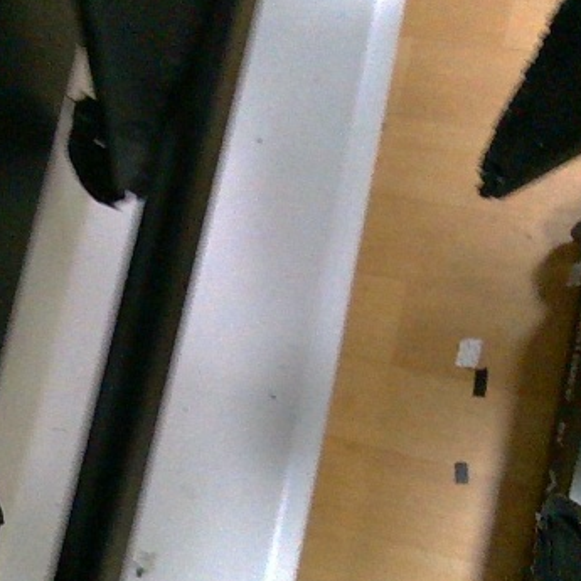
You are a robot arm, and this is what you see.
### Does the handle seen at (x=137, y=371) appear on the left or right relative to the tool tip?
left

### how far is the handle seen at (x=137, y=371) off the gripper line vertically in the hand cam
Say it as you would aloud.
up twenty-five millimetres

